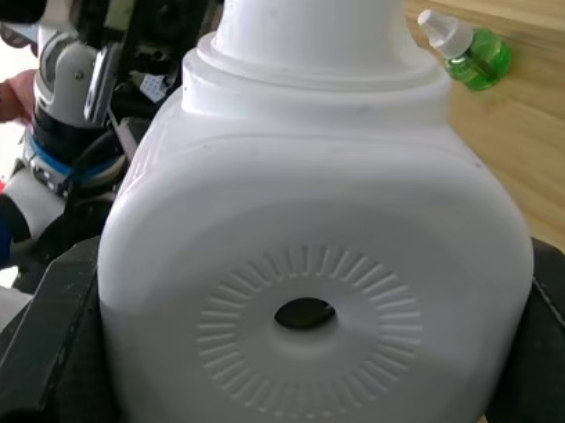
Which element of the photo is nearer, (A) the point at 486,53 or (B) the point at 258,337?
(B) the point at 258,337

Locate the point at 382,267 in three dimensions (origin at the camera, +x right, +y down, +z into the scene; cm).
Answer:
(1.3, 0.7, 7.0)

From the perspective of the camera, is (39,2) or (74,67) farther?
(74,67)

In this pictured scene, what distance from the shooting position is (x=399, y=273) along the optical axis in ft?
0.231

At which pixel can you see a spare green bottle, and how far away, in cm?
(465, 55), 42.8 cm

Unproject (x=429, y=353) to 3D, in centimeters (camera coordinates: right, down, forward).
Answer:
(2.0, 1.9, 7.6)

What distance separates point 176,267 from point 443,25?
0.401 metres

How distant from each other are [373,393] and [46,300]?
48 mm

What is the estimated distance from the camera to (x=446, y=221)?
0.220 ft

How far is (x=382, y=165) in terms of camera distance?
0.065m

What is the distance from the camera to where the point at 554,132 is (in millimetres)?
370

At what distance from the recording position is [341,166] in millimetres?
64

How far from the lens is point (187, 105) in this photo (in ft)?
0.245

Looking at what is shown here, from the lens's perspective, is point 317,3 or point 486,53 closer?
point 317,3

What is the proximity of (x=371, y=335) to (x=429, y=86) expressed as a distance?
34 millimetres

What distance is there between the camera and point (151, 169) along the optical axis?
66 mm

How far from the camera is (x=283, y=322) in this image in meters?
0.078
